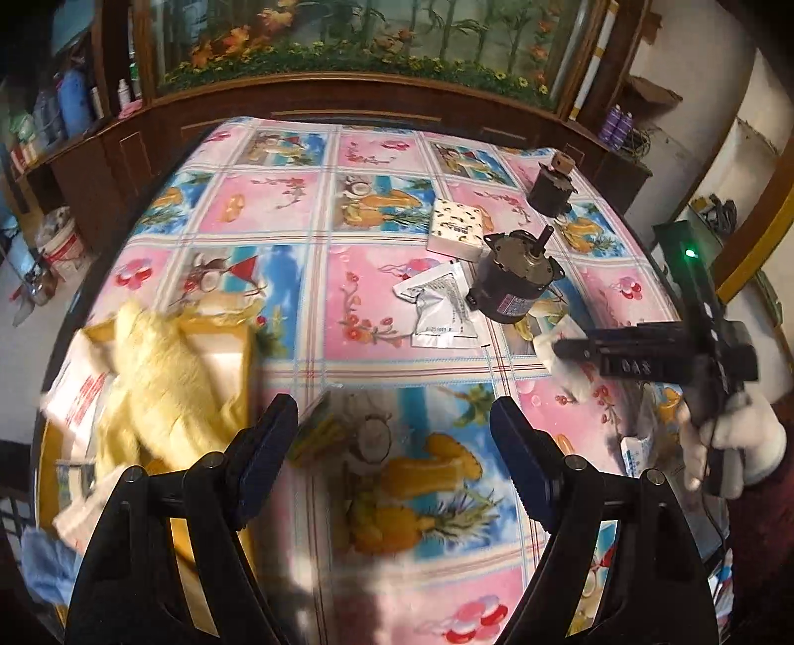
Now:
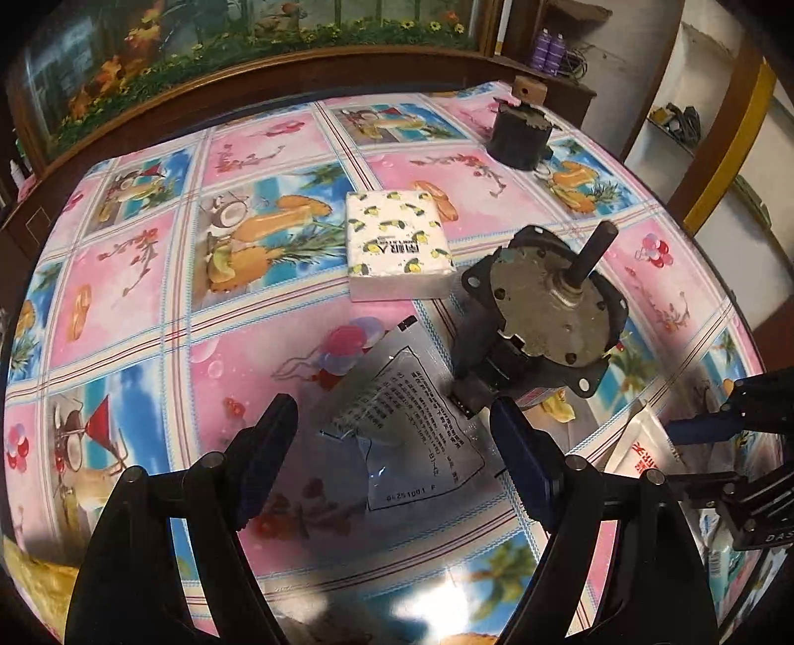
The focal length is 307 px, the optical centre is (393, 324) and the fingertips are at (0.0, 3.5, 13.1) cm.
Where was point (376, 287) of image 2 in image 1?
[442, 244]
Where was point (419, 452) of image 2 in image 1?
[446, 318]
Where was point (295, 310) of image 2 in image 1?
[396, 245]
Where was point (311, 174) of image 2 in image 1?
[412, 182]
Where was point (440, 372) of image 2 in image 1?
[464, 289]
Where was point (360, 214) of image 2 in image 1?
[441, 209]
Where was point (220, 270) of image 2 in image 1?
[352, 215]
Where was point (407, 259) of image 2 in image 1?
[461, 235]
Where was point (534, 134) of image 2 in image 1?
[558, 192]
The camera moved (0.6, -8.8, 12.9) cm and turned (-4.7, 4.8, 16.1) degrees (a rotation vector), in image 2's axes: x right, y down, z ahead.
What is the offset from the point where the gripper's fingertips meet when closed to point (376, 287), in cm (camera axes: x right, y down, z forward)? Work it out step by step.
In image 1: (442, 244)
Lens distortion: small
Corrected for the turn = (442, 244) rotated by (4.7, -4.8, -16.1) degrees = (389, 210)
Shift in y = 210 - 287 = -77 px
Pixels from centre = 210 - 324 = -114 px
Depth = (focal length * move down - pixels from centre * move ahead) / shift = (307 * (-8.8) - (-114) * 12.9) / (-77) = (-2701.6 - (-1470.6)) / (-77) = -1231 / (-77) = 16.0 cm
Right of the camera = (x - centre x) * depth / focal length = (376 - 393) * 16.0 / 307 = -0.9 cm
Down from the camera = (y - centre y) * depth / focal length = (287 - 324) * 16.0 / 307 = -1.9 cm
From the fingertips = (right, down, depth) - fingertips = (-0.9, -1.9, 16.0) - (0.0, 3.5, 13.1) = (-0.9, -5.4, 2.9) cm
Between the fingers? no
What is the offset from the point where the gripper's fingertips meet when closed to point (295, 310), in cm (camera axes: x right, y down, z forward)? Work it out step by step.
In image 1: (396, 245)
Lens distortion: small
Corrected for the turn = (396, 245) rotated by (4.7, -4.8, -16.1) degrees = (344, 223)
Shift in y = 223 - 310 = -87 px
Pixels from centre = 223 - 324 = -101 px
Depth = (focal length * move down - pixels from centre * move ahead) / shift = (307 * (-8.8) - (-101) * 12.9) / (-87) = (-2701.6 - (-1302.9)) / (-87) = -1398.7 / (-87) = 16.1 cm
Right of the camera ~ -5.3 cm
Down from the camera ~ -0.8 cm
From the fingertips = (right, down, depth) - fingertips = (-5.3, -0.8, 16.1) - (0.0, 3.5, 13.1) = (-5.3, -4.3, 3.0) cm
Between the fingers? no
